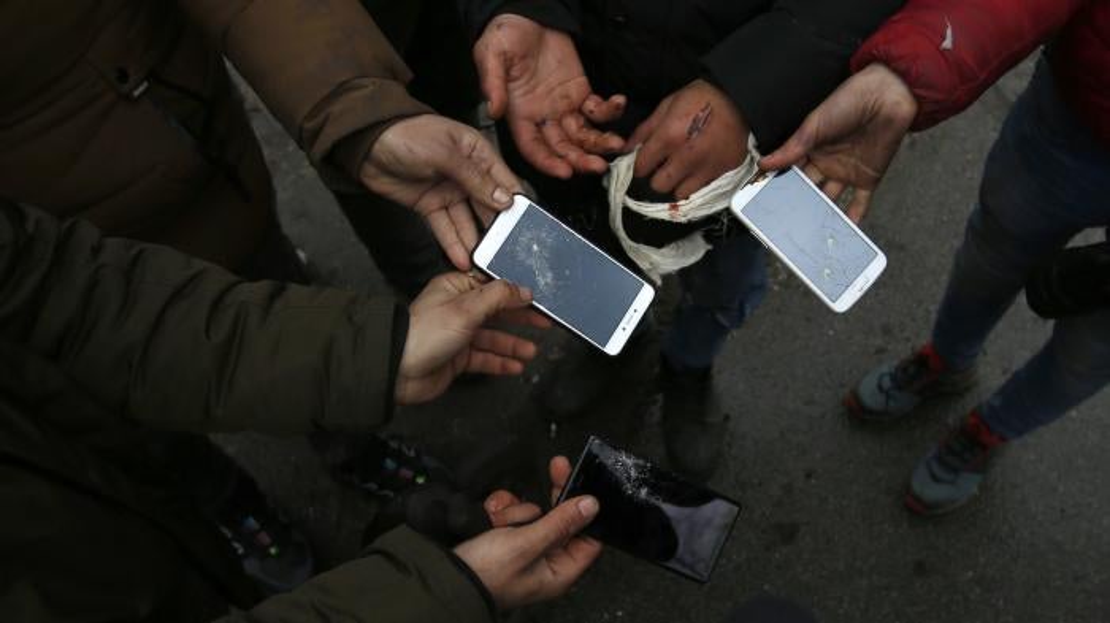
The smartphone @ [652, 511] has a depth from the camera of 852 millimetres.
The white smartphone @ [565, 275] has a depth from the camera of 850 millimetres.
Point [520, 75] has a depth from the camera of 827 millimetres.
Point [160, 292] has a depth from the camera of 720 millimetres.
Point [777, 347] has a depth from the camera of 1177 millimetres.
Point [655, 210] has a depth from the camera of 778 millimetres.
